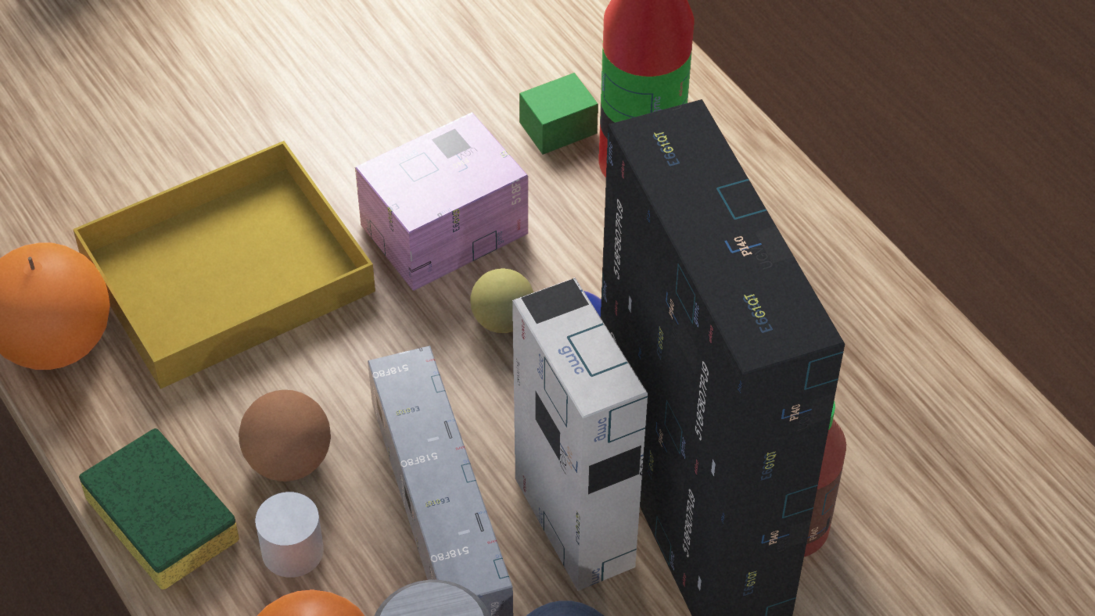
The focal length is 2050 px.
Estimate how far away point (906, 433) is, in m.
1.32
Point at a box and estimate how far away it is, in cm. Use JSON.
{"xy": [577, 431], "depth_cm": 112.4}
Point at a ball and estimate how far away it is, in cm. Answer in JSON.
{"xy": [497, 299], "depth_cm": 133.9}
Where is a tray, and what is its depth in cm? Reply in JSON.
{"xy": [224, 263], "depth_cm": 140.3}
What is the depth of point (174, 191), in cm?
141.3
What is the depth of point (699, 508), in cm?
115.3
